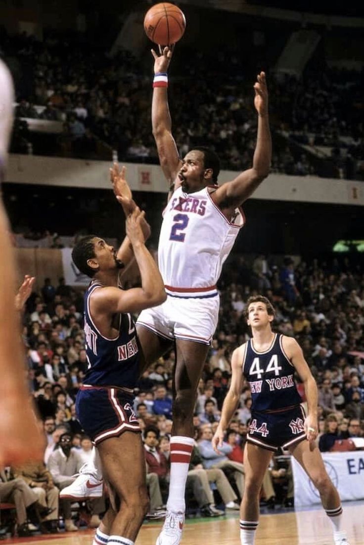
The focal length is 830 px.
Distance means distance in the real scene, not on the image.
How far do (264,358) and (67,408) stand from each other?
19.8ft

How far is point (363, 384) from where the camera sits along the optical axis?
17.9 meters

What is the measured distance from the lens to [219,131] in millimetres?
24656

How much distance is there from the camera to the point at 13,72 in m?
21.9

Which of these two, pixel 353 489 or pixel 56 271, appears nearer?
pixel 353 489

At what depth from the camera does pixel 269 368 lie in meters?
7.13

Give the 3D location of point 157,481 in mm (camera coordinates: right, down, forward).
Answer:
(-349, 2921, 11531)

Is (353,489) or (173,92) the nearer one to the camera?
(353,489)

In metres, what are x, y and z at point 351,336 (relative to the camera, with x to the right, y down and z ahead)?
(4.24, 1.60, 20.69)

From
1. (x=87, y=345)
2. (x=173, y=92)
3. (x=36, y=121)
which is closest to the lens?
(x=87, y=345)

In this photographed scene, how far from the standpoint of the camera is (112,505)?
523 centimetres

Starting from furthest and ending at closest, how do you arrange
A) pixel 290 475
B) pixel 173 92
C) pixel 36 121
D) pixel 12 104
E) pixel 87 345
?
pixel 173 92 → pixel 36 121 → pixel 290 475 → pixel 87 345 → pixel 12 104

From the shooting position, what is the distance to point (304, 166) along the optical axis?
963 inches

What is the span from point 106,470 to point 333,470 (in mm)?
9142

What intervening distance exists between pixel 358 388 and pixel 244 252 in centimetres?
1112

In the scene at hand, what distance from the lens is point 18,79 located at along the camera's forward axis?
2177 cm

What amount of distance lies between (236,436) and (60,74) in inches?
537

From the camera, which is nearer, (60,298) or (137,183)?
(60,298)

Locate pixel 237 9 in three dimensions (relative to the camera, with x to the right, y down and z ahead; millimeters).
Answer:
(2091, -9871, 31047)

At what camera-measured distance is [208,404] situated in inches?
544

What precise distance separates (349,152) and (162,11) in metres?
20.8

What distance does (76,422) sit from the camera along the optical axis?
12.1 m

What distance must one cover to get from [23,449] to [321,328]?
19756 mm
